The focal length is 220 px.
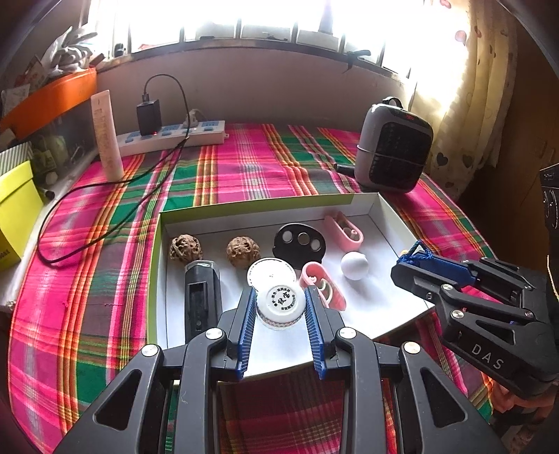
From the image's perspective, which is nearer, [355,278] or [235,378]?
[235,378]

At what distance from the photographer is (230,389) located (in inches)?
4.64

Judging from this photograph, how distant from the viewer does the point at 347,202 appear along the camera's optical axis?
232mm

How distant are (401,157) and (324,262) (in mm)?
200

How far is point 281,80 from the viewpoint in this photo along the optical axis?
439mm

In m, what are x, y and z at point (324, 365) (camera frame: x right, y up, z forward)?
(0.016, -0.046, 0.067)

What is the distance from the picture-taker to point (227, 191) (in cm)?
26.0

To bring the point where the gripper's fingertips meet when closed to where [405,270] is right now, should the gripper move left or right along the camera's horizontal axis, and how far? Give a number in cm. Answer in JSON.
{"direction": "right", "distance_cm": 8.9}

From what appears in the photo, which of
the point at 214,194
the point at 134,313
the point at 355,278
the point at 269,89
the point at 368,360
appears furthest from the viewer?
the point at 269,89

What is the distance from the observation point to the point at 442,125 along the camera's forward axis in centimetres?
50.8

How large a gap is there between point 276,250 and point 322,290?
0.054 m

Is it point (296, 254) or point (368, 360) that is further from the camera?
point (296, 254)

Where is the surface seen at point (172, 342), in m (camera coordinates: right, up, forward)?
(-0.079, -0.078, 0.132)

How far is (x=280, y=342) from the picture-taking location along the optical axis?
0.146m

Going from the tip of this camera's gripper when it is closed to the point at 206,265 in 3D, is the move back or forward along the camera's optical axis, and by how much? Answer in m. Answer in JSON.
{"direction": "forward", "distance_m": 0.028}

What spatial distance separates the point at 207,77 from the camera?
0.390 m

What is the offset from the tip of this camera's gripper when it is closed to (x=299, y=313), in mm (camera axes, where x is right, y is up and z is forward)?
(11, -4, -25)

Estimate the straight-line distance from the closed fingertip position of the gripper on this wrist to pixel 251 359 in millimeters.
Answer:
55

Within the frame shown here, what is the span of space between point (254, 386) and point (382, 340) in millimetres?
109

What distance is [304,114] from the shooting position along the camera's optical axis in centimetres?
51.6

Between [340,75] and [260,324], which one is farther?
[340,75]

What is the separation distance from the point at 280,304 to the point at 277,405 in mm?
80

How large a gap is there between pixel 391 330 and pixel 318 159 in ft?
1.003

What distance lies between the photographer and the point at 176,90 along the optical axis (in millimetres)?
390

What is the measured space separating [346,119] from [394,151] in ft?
1.223

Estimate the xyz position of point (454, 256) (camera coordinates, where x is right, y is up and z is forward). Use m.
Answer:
(0.248, -0.027, 0.230)

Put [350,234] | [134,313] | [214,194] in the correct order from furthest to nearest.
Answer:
[214,194] > [350,234] > [134,313]
